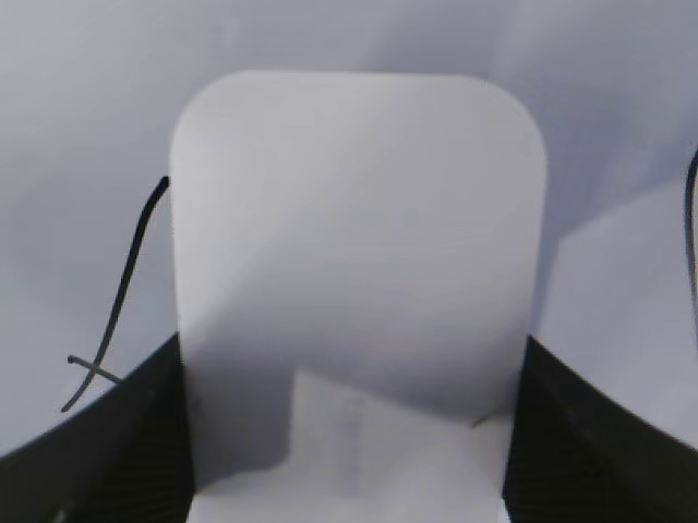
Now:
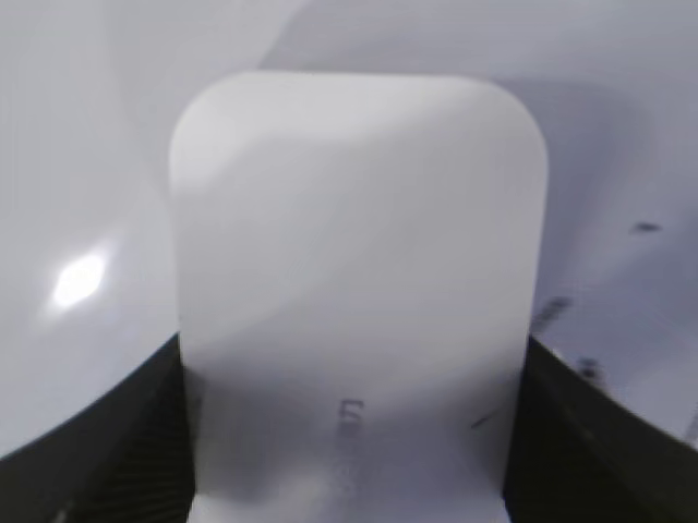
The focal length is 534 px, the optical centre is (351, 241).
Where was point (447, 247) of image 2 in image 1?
out of view
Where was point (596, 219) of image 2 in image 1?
[83, 198]
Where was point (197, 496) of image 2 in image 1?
moved
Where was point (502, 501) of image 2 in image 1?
moved
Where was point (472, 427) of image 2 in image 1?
moved
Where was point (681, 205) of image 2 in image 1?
[138, 166]
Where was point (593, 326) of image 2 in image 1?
[141, 283]
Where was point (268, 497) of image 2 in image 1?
out of view
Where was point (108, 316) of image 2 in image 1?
out of view
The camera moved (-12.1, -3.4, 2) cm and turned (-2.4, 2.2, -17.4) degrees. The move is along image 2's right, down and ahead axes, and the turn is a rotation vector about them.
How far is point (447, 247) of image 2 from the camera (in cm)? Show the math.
Match in image 1: out of view, so can't triangulate
Depth by eye ≈ 8.7 cm
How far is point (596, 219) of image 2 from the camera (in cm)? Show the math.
Match in image 1: (83, 198)
Lens distortion: small
Without the rotation = (83, 198) rotated by (2.4, -2.2, 17.4) degrees = (84, 91)
Shift in x = 84 - 596 = -512 px
Pixels from centre = 84 - 351 = -267 px
Depth = (focal length × move right - pixels from centre × move ahead) / shift = (534 × (-12.1) - (-267) × 2) / (-512) = (-6461.4 - (-534)) / (-512) = -5927.4 / (-512) = 11.6 cm
